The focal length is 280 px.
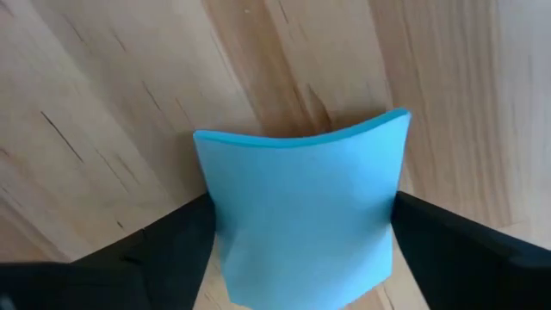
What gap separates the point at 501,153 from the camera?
105 millimetres

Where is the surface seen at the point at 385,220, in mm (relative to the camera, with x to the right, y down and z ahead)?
(37, 23, 98)

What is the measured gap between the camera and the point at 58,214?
10.3cm

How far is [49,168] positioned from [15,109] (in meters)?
0.02

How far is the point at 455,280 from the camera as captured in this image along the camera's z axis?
0.07 meters

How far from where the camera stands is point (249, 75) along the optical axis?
84 millimetres

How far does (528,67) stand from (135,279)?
12.5 cm

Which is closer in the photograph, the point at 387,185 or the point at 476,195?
the point at 387,185

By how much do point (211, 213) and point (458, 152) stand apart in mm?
93

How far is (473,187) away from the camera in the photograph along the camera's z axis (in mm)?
112

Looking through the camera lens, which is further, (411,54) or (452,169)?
(452,169)

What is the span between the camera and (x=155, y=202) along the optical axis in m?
0.10

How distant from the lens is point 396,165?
0.09 m

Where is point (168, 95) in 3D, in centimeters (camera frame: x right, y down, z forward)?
(-3.5, -1.9, 8.5)

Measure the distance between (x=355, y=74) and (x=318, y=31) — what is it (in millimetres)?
18

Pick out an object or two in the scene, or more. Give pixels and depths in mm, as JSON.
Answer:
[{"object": "teal square notepad", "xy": [301, 172], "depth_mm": 80}]

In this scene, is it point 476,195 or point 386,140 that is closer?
point 386,140

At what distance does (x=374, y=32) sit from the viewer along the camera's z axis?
0.264ft
